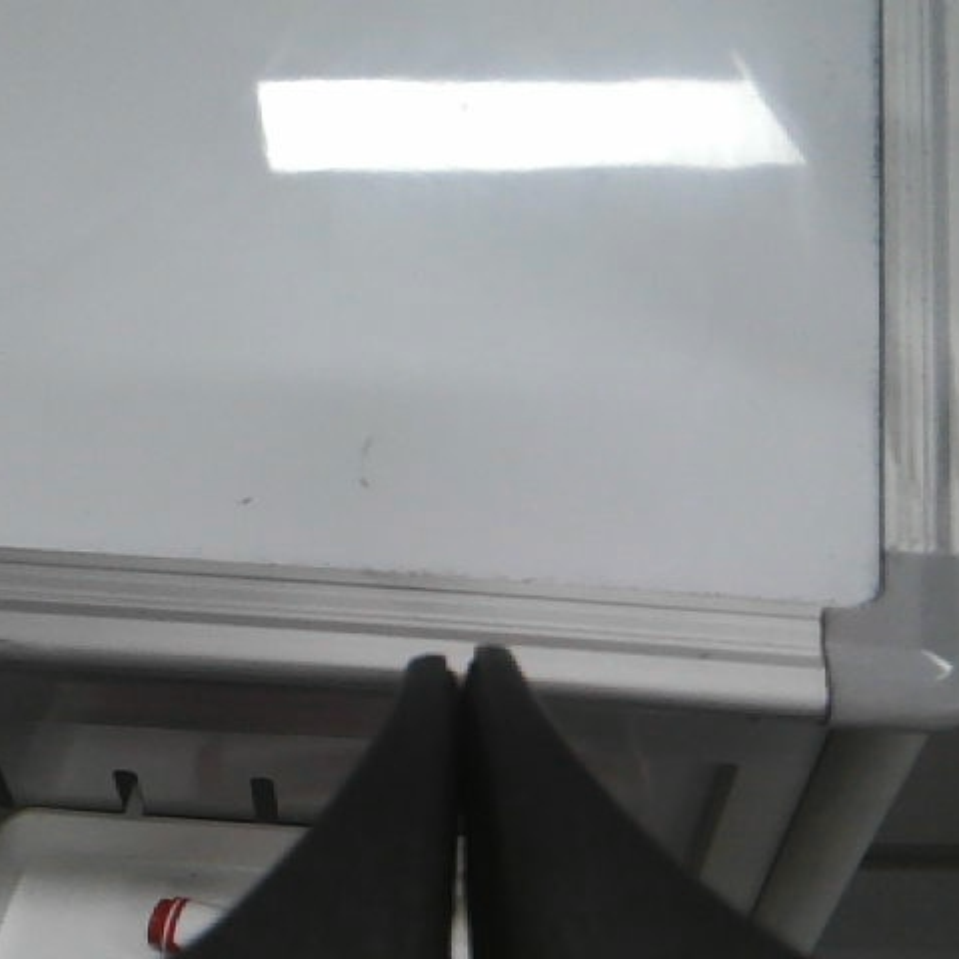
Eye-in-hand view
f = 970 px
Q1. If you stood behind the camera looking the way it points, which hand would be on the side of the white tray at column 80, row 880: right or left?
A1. Left

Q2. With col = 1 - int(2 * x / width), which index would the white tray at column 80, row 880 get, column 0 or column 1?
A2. Column 1

